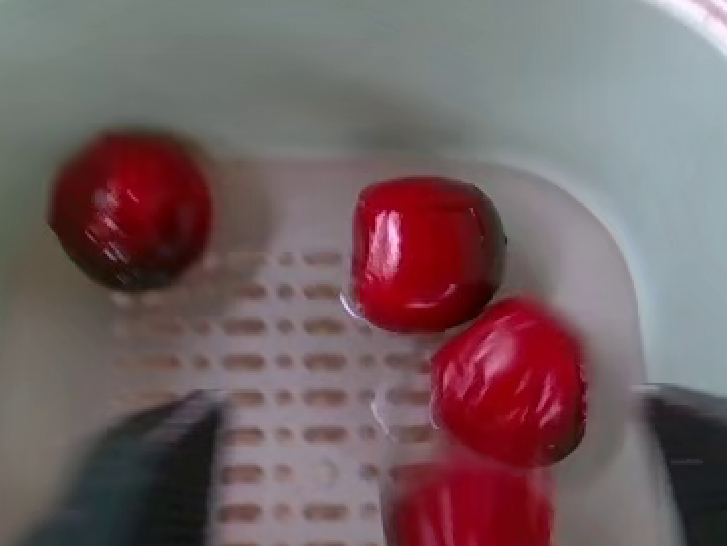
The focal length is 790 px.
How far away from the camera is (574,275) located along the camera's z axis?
0.533 ft

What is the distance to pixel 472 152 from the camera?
0.549 ft

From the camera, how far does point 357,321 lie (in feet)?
0.519

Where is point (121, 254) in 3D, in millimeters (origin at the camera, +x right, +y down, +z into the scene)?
(-44, -3, 147)

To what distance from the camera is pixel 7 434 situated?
5.92 inches

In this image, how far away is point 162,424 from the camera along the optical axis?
88 millimetres

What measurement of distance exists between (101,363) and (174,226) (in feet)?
0.104

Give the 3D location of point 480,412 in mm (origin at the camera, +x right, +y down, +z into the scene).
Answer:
(21, 25, 140)

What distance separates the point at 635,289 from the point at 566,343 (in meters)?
0.028

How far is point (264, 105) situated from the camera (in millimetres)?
151

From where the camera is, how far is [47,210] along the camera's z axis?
15.8 cm

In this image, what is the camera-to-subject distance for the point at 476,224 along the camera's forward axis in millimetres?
148

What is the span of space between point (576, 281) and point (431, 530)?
0.197ft

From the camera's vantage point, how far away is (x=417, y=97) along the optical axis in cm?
15.0

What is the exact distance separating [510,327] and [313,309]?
0.132 feet

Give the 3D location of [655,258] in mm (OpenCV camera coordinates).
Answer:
(57, -3, 156)

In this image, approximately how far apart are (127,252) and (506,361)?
2.82 inches
